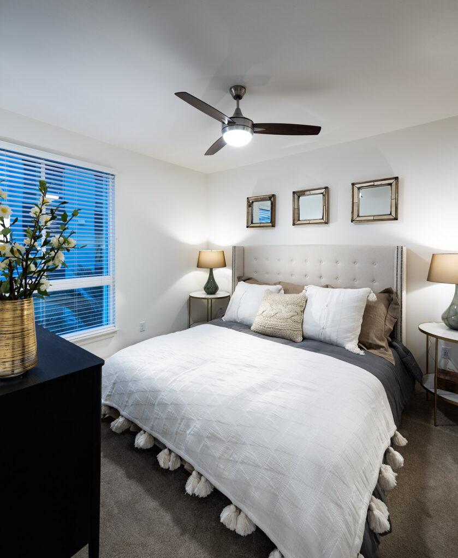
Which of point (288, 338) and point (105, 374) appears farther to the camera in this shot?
point (288, 338)

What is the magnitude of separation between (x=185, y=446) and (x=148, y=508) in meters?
0.37

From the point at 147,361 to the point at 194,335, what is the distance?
0.64m

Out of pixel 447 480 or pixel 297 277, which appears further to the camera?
pixel 297 277

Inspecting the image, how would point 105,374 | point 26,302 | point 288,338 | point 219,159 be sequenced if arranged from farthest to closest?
point 219,159, point 288,338, point 105,374, point 26,302

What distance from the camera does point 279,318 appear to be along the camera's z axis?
8.61 feet

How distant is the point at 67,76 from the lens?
190 centimetres

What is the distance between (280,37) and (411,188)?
189 centimetres

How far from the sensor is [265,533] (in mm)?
1198

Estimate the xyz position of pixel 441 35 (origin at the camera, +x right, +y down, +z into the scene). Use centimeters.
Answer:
(113, -129, 152)

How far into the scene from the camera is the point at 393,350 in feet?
8.11

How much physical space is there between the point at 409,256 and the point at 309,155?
156 cm

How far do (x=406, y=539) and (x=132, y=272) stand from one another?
10.3 ft

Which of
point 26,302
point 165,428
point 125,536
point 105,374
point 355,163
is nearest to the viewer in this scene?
point 26,302

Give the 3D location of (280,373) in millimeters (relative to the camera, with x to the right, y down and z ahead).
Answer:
(334, 610, 1849)

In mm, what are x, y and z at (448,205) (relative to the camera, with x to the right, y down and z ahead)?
(1929, -645, 2523)

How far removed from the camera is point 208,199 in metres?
4.33

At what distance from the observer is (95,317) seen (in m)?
3.14

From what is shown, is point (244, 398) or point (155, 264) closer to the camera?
point (244, 398)

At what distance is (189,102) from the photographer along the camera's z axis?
1.67m

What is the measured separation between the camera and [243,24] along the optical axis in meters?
1.47

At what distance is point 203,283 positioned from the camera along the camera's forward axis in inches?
171

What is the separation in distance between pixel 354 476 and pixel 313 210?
2.70 meters
